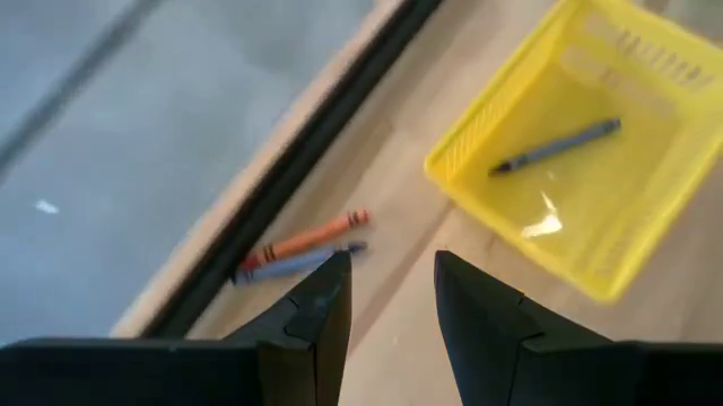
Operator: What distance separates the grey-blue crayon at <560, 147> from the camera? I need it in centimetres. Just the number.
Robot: 23.9
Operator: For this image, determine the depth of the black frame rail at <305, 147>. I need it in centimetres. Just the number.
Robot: 25.1
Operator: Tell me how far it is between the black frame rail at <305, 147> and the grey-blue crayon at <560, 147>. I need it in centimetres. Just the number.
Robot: 17.0
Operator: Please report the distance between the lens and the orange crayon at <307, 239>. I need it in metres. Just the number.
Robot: 0.248
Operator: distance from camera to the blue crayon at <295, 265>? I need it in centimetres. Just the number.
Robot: 24.6
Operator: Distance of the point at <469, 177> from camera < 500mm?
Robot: Yes.
